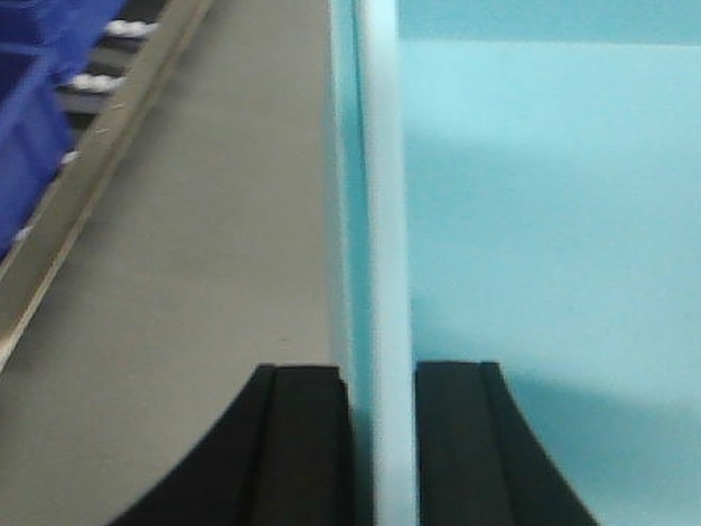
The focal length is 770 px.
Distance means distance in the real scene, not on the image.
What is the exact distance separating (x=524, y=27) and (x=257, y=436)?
0.155m

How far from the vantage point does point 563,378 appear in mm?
174

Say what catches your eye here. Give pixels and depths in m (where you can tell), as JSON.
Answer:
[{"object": "low steel rack", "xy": [56, 243]}, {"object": "pale blue bin", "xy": [630, 243], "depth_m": 0.187}]

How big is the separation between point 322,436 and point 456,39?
151 millimetres

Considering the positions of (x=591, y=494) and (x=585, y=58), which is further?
(x=585, y=58)

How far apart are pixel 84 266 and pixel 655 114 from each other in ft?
3.594

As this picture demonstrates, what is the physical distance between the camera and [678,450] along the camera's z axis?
17.1 cm

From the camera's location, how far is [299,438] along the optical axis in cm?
9.7

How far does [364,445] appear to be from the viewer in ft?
0.338

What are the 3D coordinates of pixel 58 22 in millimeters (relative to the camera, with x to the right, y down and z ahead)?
(-465, -383, 1210)

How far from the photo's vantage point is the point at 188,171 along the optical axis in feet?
4.165

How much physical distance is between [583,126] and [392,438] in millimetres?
131

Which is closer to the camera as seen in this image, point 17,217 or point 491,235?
point 491,235

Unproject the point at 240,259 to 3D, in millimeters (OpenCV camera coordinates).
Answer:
(-167, -7, 1172)

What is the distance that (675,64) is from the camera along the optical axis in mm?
212

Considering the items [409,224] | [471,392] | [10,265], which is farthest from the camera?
[10,265]

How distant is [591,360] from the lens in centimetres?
17.6

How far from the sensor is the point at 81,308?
115.5 centimetres
